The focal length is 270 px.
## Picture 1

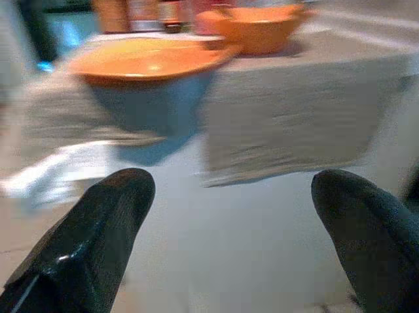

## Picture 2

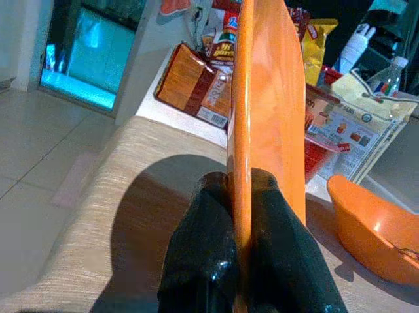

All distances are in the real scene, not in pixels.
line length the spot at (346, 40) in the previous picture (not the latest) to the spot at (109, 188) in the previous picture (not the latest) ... 50.5 centimeters
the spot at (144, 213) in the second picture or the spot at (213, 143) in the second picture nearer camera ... the spot at (144, 213) in the second picture
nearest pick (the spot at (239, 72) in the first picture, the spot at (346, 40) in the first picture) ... the spot at (239, 72) in the first picture
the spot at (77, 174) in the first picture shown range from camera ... 33.8 centimeters
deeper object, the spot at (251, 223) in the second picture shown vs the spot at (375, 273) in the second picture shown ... the spot at (375, 273) in the second picture shown
